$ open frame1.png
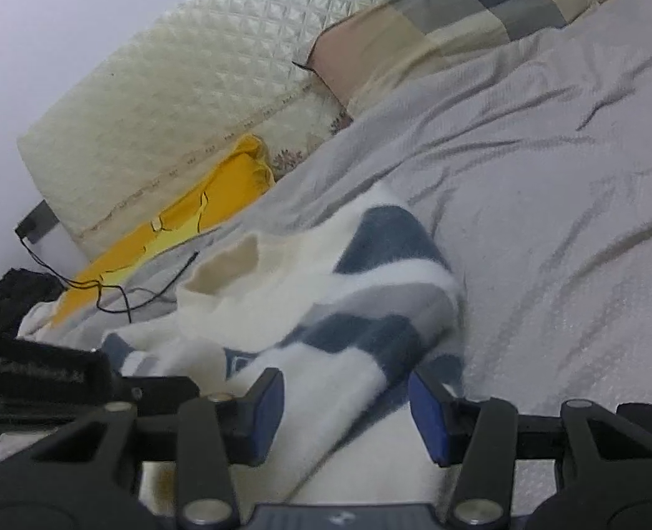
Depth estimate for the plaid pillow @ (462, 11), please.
91.0 cm
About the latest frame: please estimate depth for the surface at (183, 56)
106.8 cm
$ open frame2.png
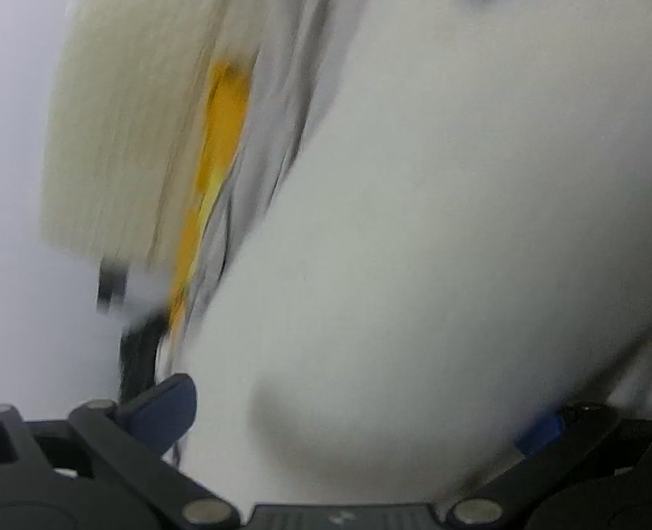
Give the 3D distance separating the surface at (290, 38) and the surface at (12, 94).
93.2 cm
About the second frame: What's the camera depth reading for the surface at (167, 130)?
105.8 cm
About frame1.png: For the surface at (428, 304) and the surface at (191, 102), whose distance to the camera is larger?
The surface at (191, 102)
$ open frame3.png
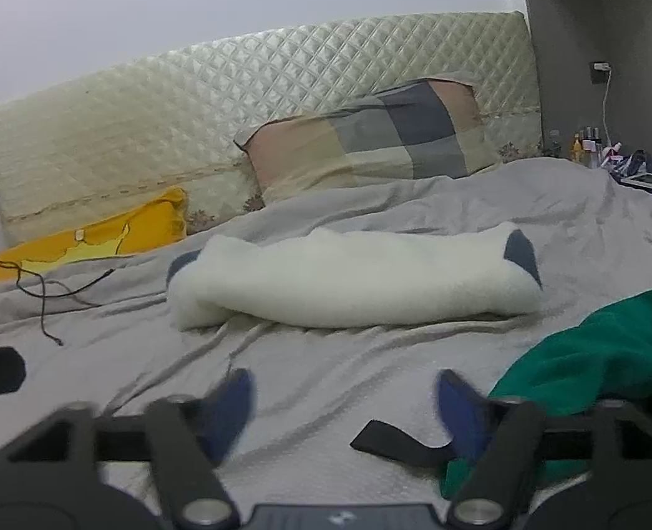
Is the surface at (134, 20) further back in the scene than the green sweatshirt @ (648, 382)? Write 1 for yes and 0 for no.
1
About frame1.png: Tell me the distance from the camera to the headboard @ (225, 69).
108.6 cm
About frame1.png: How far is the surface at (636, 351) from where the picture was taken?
22.9 cm
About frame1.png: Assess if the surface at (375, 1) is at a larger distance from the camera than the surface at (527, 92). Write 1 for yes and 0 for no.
1
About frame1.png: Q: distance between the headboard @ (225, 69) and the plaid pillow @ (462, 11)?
59.3 cm
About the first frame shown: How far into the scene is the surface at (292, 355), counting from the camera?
37.3 cm
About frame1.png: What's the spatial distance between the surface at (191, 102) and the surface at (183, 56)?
12.3 cm
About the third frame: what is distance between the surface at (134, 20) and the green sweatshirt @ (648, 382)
152.0 cm
